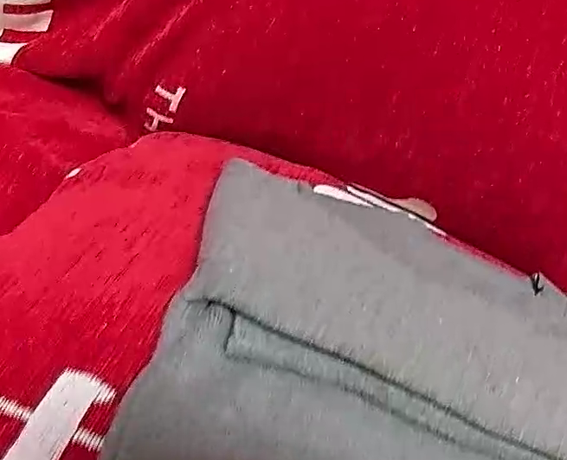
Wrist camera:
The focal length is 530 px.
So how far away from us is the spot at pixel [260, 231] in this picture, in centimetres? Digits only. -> 29
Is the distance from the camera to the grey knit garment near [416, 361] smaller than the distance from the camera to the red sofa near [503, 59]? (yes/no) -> Yes.
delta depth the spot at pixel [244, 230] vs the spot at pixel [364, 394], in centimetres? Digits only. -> 6
